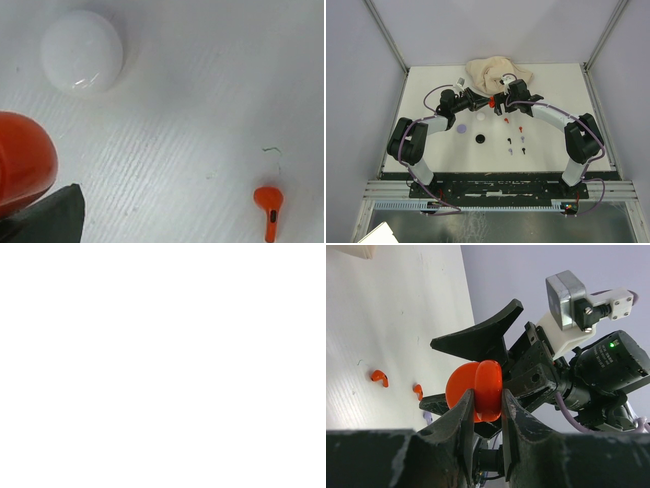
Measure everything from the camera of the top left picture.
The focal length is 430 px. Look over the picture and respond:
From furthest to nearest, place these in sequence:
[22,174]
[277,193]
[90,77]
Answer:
[90,77]
[277,193]
[22,174]

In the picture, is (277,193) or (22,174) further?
(277,193)

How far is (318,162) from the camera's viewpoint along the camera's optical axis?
22.7cm

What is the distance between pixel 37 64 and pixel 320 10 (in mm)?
173

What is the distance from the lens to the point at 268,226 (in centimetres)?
22.8

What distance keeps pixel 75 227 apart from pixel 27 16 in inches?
6.97

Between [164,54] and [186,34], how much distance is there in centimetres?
1.7

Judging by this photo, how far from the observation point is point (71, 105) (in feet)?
0.894

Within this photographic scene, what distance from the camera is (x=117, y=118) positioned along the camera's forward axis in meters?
0.263

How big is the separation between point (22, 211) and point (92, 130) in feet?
0.503

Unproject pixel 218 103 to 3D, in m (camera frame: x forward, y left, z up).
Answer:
(0.244, -0.033, 0.010)

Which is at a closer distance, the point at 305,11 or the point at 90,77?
the point at 305,11

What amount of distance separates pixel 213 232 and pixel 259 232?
0.026 m

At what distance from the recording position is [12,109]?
0.938 ft

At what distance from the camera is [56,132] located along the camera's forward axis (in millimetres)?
276

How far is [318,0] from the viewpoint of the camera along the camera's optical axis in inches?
8.87

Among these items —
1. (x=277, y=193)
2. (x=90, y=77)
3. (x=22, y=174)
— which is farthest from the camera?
(x=90, y=77)

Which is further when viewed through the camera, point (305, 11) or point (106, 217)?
point (106, 217)

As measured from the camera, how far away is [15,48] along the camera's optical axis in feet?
0.930

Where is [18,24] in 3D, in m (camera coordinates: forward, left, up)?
(0.283, 0.090, 0.060)

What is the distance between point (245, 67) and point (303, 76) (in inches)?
1.28

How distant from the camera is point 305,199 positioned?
9.03 inches

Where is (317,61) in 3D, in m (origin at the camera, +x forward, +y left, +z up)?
(0.226, -0.085, 0.032)
